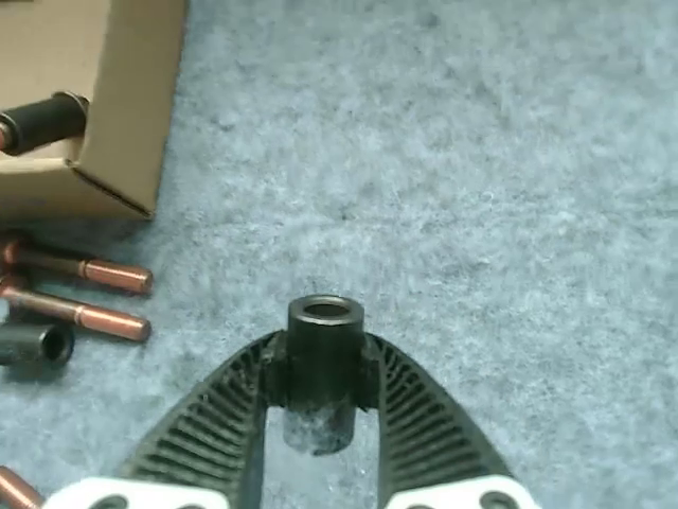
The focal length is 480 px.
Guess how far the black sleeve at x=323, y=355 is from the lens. Somewhere near 0.108 meters.
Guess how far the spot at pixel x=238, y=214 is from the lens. Somewhere near 0.204 meters.
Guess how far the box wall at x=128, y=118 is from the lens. Somewhere near 0.192 meters.
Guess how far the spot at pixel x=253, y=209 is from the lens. Somewhere near 0.203 meters.
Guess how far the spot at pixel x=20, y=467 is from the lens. Somewhere near 0.193 meters.
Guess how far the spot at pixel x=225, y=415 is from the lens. Somewhere near 0.092 meters.
